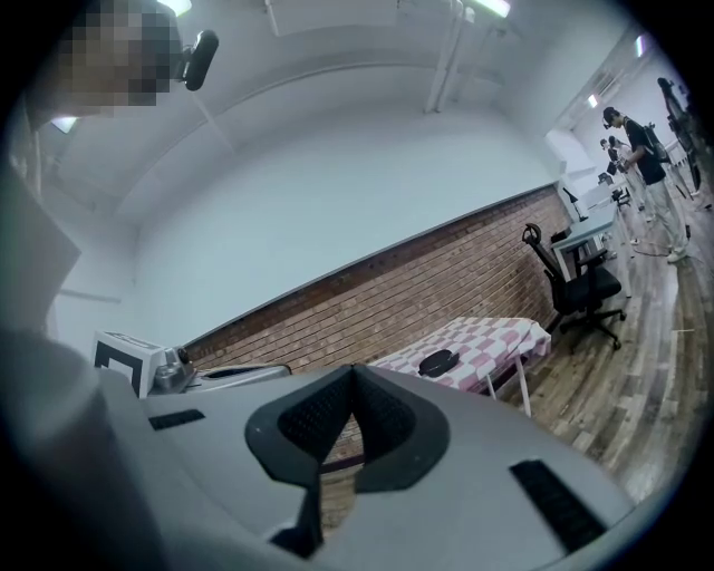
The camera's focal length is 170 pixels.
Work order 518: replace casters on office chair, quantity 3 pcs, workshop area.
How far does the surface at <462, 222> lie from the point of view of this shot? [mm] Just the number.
1274
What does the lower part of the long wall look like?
It has a pattern of brown bricks.
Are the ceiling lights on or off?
The ceiling lights are on.
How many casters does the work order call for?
3 pcs
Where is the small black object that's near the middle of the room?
On the pink and white checked cloth
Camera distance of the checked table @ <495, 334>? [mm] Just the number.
616
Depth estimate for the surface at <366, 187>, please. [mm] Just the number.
1163
